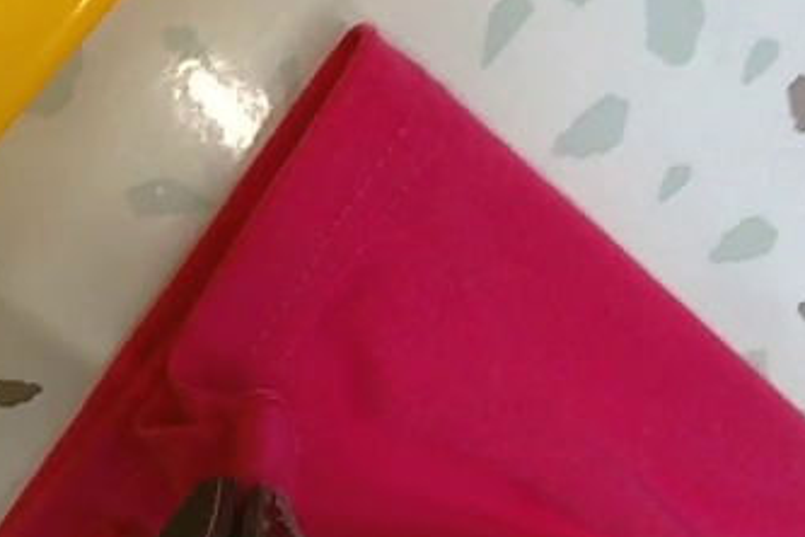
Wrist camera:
[request] Is the pink cloth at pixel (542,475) further left than the gripper is?
1) No
2) Yes
[reply] 1
[request] How far must the jaws travel forward to reach the level of the pink cloth in cm?
[reply] 2.5 cm
